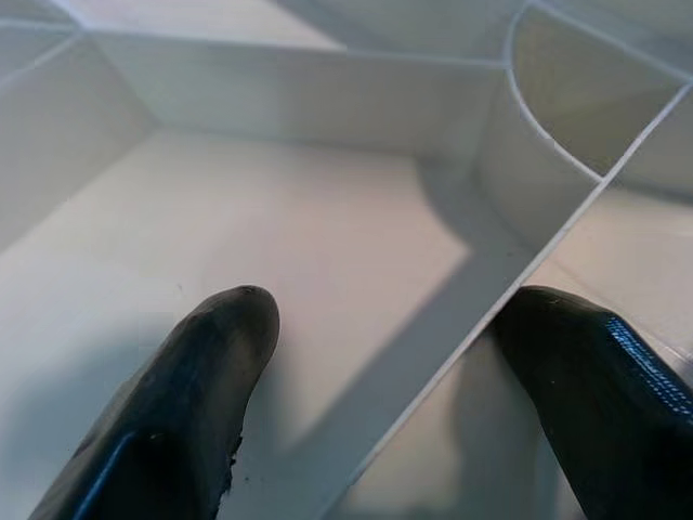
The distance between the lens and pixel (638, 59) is 0.097 meters.
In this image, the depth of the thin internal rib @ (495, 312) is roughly 0.090 meters.
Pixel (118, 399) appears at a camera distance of 0.070 meters.
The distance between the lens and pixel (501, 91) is 0.107 meters.
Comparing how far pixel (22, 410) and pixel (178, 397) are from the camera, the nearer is pixel (178, 397).
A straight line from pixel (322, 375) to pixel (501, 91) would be 0.081 meters long.
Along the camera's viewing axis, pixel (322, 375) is 0.106 meters out.
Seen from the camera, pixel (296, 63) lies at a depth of 0.124 meters.
